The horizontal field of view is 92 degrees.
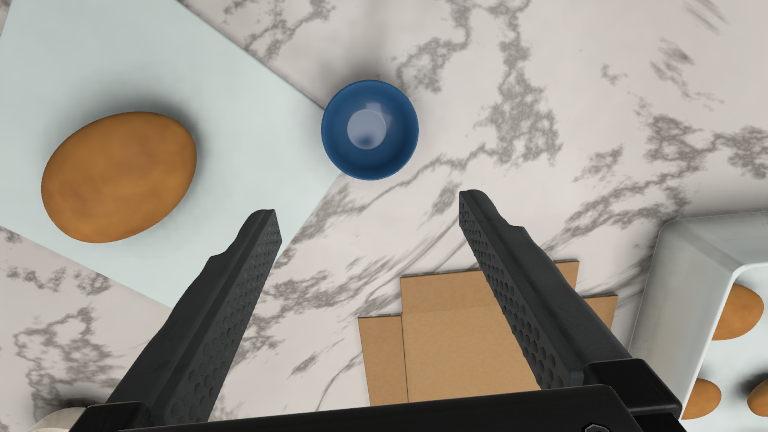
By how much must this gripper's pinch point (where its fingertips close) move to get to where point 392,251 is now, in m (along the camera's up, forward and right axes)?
(-0.037, 0.230, 0.016)

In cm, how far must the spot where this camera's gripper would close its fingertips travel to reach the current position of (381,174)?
15.3

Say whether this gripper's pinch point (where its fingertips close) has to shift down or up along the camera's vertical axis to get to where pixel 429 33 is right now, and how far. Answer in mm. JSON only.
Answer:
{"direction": "up", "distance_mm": 151}

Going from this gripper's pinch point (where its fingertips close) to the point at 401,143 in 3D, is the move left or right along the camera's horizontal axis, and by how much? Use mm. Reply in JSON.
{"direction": "right", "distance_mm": 22}

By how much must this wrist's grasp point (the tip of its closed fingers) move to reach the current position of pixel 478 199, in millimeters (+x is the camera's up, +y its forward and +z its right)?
(7, -16, 45)

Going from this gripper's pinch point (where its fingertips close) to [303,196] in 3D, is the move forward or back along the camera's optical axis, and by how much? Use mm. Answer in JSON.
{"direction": "forward", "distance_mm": 193}

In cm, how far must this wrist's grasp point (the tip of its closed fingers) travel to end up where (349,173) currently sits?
14.7

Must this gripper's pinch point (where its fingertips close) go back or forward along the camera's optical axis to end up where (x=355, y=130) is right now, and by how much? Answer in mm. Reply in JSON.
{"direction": "forward", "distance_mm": 162}

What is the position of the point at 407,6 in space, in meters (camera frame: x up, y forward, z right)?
(0.168, 0.301, 0.019)

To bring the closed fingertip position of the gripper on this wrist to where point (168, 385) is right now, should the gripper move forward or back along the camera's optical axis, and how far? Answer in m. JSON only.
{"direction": "back", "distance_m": 0.088}

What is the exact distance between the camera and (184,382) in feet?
0.271

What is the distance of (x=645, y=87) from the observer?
33.6cm

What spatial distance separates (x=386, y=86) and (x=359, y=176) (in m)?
0.075

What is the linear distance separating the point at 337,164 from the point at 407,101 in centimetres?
7.6

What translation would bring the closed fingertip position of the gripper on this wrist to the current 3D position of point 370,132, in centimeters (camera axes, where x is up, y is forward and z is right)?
(7.4, 16.4, -0.5)

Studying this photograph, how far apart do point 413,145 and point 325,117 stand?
0.075 m

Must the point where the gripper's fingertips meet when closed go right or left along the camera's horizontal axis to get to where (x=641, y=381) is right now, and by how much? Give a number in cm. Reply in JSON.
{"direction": "right", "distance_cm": 5.4}

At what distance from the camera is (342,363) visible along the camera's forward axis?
463 millimetres

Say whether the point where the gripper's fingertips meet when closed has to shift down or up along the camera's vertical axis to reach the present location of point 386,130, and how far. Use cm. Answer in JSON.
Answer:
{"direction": "up", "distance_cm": 7.7}

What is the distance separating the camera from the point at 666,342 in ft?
1.317
